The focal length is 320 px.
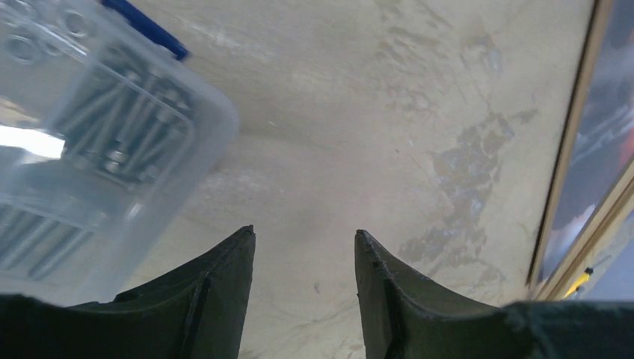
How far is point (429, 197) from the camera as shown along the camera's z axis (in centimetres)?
26.2

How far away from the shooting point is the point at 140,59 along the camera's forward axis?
5.24 inches

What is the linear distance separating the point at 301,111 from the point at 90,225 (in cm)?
11.9

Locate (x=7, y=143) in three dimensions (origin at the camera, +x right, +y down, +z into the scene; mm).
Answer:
(-124, -15, 125)

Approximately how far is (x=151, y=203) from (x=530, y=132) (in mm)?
305

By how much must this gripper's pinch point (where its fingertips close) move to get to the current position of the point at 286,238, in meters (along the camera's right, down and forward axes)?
(-0.015, 0.013, 0.064)

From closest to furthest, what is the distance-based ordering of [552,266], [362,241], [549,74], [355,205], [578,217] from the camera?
1. [362,241]
2. [355,205]
3. [549,74]
4. [578,217]
5. [552,266]

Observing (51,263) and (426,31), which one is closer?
(51,263)

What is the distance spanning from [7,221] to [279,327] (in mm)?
180

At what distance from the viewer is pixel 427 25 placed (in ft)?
0.617

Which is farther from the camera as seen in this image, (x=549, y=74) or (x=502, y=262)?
(x=502, y=262)

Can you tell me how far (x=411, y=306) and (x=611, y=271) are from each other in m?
0.853

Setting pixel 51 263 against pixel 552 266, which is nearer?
pixel 51 263

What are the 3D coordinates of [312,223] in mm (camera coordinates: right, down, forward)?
(-6, 28, 217)

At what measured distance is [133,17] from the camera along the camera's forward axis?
12.6 cm

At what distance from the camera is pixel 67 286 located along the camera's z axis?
161 millimetres

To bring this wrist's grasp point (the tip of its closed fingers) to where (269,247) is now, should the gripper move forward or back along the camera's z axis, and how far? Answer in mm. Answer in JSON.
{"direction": "forward", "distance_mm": 61}

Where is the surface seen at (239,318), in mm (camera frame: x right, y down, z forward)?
(-30, 49, 116)

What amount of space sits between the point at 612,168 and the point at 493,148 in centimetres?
24.9

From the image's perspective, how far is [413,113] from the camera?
0.701ft

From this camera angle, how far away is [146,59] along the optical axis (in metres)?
0.134

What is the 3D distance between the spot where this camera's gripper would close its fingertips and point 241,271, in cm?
3.9

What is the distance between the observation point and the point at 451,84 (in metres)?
0.216

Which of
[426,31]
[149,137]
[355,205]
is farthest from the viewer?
[355,205]

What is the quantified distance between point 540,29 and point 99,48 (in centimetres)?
27.6

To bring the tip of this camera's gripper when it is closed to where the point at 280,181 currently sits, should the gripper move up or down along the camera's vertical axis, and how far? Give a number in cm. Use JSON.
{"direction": "up", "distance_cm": 2.5}

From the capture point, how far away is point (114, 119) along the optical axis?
0.451ft
